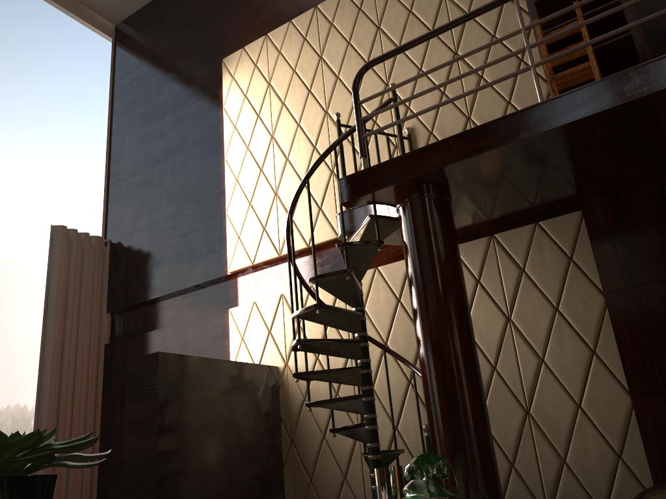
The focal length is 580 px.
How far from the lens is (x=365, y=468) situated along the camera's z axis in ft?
13.2

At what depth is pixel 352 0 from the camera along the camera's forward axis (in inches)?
205

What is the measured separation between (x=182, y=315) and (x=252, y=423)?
170 cm

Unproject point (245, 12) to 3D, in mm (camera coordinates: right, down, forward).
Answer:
(-919, -2491, 6061)

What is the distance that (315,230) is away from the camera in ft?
15.7

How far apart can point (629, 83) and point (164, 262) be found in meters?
4.47

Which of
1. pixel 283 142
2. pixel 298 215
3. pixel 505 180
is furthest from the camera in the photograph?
pixel 283 142

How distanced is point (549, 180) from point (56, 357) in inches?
184

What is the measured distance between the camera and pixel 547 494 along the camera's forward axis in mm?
3354

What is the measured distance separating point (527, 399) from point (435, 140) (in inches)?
78.1

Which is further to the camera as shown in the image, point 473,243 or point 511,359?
point 473,243

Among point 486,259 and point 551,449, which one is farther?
point 486,259

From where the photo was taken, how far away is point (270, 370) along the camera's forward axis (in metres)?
4.57

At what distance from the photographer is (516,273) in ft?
12.4

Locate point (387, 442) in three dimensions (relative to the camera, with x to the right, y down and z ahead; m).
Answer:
(0.38, 1.33, 3.98)

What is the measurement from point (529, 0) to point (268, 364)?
3317 mm

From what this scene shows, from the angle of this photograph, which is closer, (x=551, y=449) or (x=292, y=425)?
(x=551, y=449)

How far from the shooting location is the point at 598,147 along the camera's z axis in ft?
9.87

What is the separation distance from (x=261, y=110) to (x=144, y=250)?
193cm

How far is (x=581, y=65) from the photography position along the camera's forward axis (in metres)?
3.37

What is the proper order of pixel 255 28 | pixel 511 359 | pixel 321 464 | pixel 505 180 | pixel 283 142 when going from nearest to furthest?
pixel 505 180 → pixel 511 359 → pixel 321 464 → pixel 283 142 → pixel 255 28

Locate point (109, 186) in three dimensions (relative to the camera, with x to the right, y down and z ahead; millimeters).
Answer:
(-2578, -732, 6657)

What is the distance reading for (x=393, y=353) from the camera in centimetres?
397
